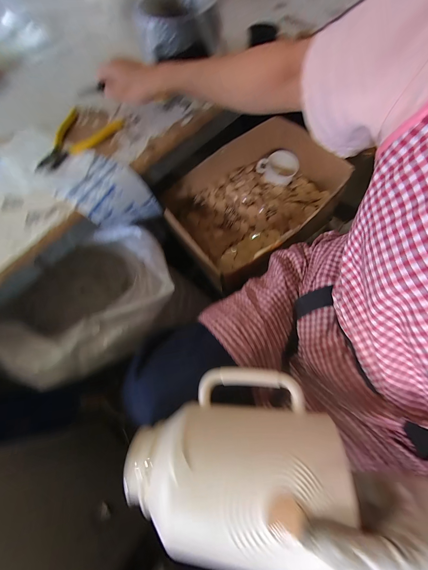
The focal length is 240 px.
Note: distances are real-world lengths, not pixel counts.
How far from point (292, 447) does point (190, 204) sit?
0.63 metres

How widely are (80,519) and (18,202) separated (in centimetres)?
56.5

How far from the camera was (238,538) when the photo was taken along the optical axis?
0.21m

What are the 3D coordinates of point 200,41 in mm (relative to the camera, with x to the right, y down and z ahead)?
(-23, -435, 433)

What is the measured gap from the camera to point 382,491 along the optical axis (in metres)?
0.21

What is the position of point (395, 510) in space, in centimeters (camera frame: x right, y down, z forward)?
(14.4, 18.0, 19.3)

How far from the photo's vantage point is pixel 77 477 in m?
0.50

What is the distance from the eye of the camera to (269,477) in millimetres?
215

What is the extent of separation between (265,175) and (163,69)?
427mm

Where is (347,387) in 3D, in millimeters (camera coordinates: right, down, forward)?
(173, 134, 314)

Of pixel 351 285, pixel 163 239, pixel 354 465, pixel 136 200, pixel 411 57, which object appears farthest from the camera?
pixel 163 239

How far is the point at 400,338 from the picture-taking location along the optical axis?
23.3 centimetres

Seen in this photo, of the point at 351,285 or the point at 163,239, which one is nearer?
the point at 351,285

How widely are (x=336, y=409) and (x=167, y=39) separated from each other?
2.208ft

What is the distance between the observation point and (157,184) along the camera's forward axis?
0.48 meters

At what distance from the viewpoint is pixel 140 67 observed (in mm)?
399

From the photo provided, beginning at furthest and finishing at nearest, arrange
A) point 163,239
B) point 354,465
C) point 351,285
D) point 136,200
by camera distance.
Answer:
point 163,239
point 136,200
point 354,465
point 351,285

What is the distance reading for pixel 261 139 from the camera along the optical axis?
0.71 meters

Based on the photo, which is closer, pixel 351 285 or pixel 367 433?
pixel 351 285

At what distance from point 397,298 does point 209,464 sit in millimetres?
225

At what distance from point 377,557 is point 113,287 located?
0.69 meters

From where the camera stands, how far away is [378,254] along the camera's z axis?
0.21 metres

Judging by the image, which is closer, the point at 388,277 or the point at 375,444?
the point at 388,277
